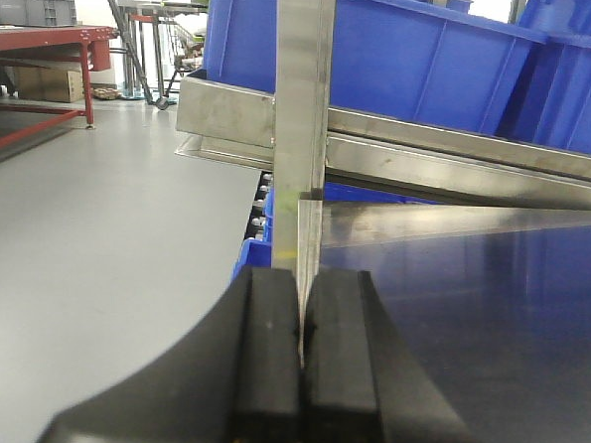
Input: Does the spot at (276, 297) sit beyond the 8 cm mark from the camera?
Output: Yep
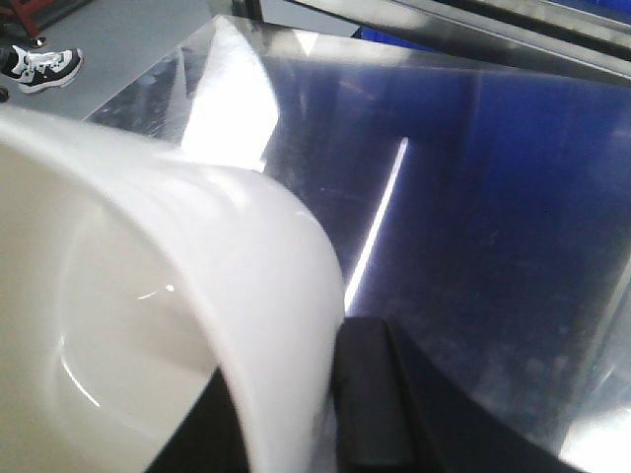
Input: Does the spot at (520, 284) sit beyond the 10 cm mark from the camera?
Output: Yep
